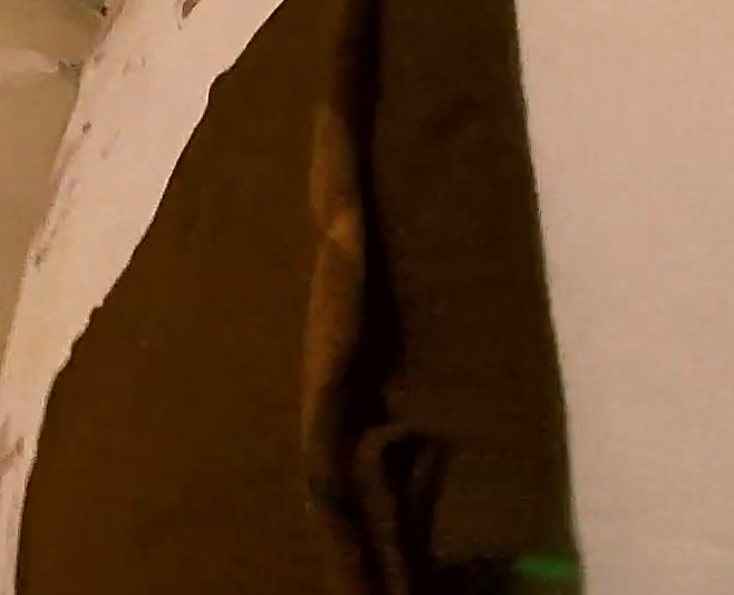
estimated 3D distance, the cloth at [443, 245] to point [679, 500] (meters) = 0.064
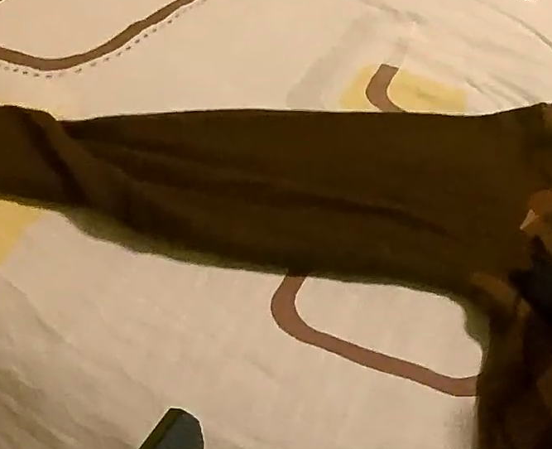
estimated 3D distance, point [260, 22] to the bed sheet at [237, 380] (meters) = 0.322
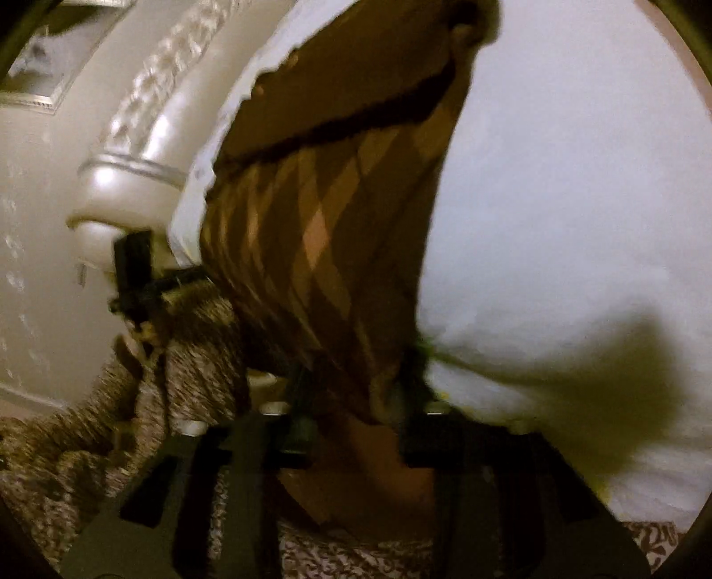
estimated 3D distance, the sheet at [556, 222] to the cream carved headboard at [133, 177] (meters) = 1.202
